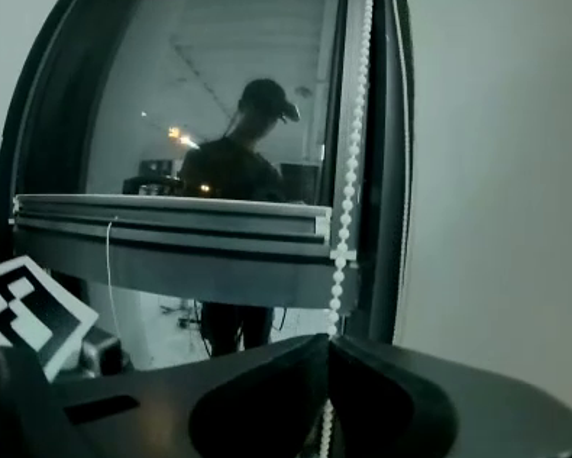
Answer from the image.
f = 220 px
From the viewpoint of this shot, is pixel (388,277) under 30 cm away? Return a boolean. true
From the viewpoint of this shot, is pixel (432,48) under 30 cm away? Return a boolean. true
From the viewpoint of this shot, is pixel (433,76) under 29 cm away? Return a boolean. true
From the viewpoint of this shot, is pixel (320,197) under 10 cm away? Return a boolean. false
